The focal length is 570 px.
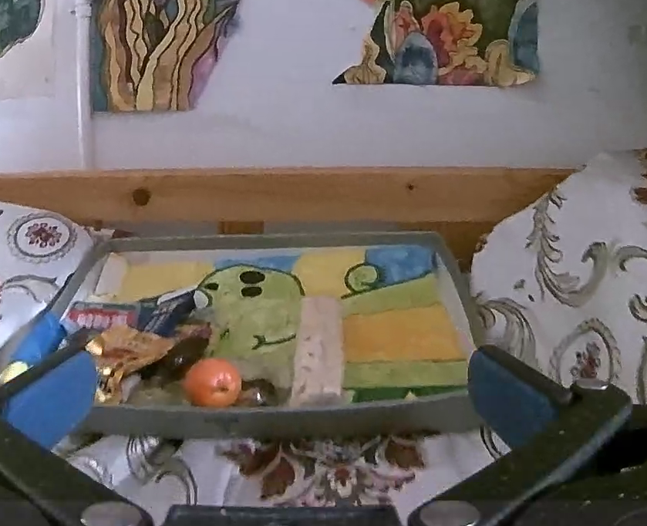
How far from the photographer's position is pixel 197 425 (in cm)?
37.5

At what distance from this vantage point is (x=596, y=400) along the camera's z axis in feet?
0.280

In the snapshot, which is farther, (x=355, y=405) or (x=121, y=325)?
(x=121, y=325)

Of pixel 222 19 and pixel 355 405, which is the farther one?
pixel 222 19

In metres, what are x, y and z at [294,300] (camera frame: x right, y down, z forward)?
(-0.026, 0.035, 0.537)

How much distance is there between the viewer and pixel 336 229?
59.8 centimetres

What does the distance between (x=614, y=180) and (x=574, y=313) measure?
0.133m

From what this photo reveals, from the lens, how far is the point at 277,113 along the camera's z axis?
635 millimetres

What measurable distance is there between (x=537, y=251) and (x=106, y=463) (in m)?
0.379

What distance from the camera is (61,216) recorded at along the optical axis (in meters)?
0.573

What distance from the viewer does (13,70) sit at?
2.049 feet

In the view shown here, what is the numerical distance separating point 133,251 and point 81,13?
0.300 m

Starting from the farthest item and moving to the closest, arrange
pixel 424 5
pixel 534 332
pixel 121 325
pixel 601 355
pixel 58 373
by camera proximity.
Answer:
pixel 424 5, pixel 121 325, pixel 534 332, pixel 601 355, pixel 58 373

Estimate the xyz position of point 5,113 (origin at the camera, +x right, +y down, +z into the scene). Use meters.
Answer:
(-0.406, -0.186, 0.640)

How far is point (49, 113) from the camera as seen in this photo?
63.9cm

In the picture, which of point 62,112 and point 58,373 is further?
point 62,112

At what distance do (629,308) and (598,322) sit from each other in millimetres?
28

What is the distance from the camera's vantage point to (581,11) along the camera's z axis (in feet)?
1.920

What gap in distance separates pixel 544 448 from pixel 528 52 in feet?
2.058

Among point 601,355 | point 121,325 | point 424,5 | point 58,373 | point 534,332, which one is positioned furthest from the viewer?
point 424,5

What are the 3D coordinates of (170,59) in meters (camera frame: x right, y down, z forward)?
(-0.175, -0.234, 0.620)

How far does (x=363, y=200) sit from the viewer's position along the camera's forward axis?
23.17 inches

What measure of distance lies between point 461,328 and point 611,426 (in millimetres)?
398
